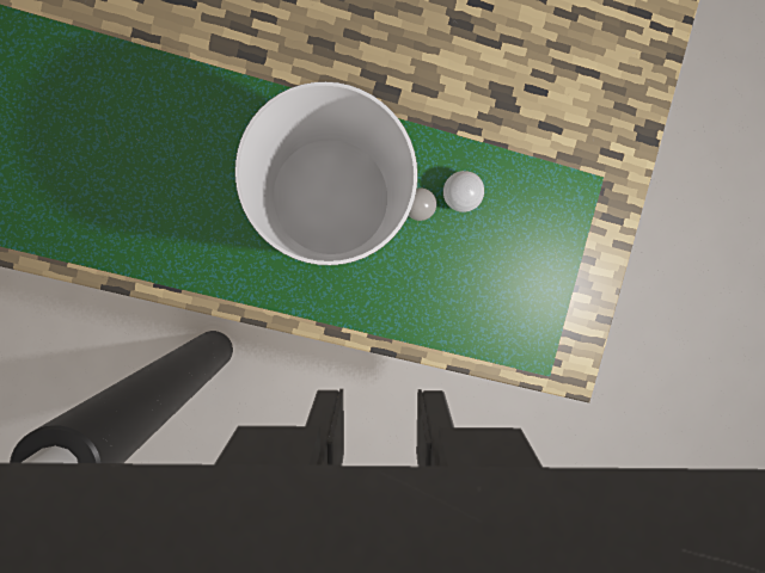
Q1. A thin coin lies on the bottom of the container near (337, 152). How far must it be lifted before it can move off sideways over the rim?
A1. 15 centimetres.

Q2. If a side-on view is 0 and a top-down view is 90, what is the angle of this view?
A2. 84°.

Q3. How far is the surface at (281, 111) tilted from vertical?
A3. 1°.

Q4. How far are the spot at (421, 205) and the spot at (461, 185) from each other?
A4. 5 centimetres.

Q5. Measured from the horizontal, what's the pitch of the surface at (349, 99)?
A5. 89°.

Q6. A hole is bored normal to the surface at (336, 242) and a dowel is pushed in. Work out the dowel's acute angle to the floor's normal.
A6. 0°.

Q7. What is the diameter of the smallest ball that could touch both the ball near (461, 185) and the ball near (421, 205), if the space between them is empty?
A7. 1 centimetre.

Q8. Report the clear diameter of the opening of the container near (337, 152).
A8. 13 centimetres.

